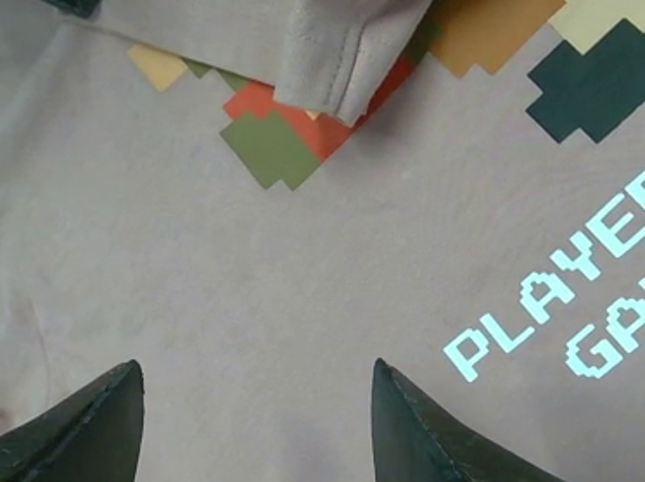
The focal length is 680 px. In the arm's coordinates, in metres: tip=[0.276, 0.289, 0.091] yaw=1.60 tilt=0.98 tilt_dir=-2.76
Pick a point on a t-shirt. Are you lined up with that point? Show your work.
T-shirt: at (562, 221)
Where the gripper would land if lowered straight down: (374, 358)
Offset right in the image ≈ 0.056 m
Offset up in the image ≈ 0.039 m
Image right, in the arm's axes = (cos(yaw), sin(yaw)) = (cos(1.60), sin(1.60)) = (-0.029, 1.000)
Image up, in the arm's axes = (-sin(yaw), cos(yaw)) = (-1.000, -0.029)
Move = offset right × image right + offset up × image up = 0.056 × (-0.029, 1.000) + 0.039 × (-1.000, -0.029) = (-0.041, 0.055) m
New position = tip + move = (0.276, 0.289) + (-0.041, 0.055) = (0.235, 0.344) m
Distance to move = √((-0.041)² + 0.055²) = 0.069 m
Lined up (within 0.02 m)? 0.069 ≥ 0.02, so no
